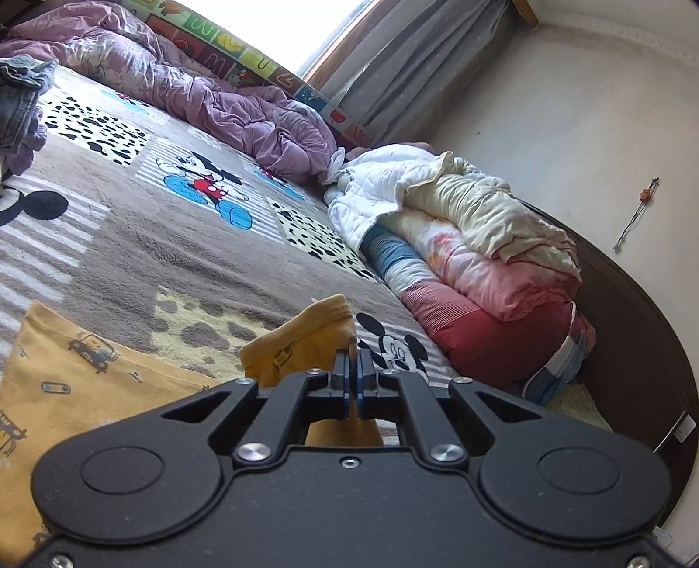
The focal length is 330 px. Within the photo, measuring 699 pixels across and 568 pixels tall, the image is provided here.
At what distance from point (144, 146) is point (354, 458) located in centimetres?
70.9

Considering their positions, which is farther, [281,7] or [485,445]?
[281,7]

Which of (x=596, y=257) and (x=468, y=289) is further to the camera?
(x=596, y=257)

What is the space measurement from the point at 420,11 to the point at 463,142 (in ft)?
2.706

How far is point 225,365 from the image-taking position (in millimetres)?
258

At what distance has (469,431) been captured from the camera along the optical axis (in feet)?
0.251

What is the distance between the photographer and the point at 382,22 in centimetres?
133.1

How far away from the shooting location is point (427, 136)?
1815 millimetres

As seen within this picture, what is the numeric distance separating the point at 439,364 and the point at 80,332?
1.896 ft

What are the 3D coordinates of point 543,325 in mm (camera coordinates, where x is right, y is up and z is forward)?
(442, -102, 657)

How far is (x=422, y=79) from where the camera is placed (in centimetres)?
155.4

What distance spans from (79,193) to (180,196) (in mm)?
200

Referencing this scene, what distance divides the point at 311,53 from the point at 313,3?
0.996 ft

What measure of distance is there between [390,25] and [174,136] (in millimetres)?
1349

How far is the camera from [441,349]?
66.3cm

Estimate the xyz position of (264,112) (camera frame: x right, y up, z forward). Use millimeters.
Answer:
(-377, 726, 1241)

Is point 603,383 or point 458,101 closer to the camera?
point 603,383

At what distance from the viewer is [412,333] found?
63.3cm

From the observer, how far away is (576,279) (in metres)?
0.793

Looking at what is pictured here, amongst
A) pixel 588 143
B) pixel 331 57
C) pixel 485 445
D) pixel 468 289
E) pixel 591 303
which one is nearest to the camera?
pixel 485 445

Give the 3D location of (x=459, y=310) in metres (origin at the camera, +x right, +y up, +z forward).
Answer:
(0.230, -0.063, 0.672)

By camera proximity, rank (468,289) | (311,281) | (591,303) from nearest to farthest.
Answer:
(311,281) → (468,289) → (591,303)

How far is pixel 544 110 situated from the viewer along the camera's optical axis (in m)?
1.321
